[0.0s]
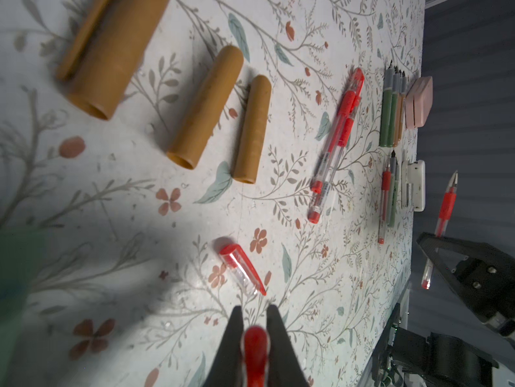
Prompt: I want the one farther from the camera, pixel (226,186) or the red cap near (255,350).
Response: pixel (226,186)

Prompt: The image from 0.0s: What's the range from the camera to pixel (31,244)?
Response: about 6.0 centimeters

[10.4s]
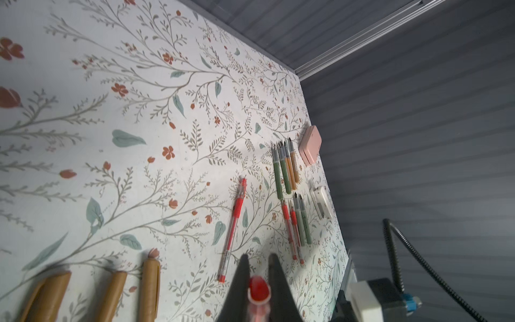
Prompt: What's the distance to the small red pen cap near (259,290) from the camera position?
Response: about 7.1 centimeters

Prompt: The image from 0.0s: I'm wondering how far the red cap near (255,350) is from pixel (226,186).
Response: about 7.4 centimeters

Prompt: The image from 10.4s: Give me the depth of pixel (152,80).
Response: about 23.2 centimeters

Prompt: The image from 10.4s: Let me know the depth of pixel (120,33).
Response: about 21.4 centimeters

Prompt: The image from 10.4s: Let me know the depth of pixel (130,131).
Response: about 19.9 centimeters

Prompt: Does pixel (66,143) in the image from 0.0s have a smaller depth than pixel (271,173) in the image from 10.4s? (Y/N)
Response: Y

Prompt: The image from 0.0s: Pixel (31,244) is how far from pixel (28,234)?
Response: about 0.3 centimeters

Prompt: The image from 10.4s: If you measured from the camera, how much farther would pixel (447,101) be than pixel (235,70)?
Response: about 15.3 centimeters

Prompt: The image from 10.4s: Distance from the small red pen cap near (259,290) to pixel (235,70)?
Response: about 39.1 centimeters

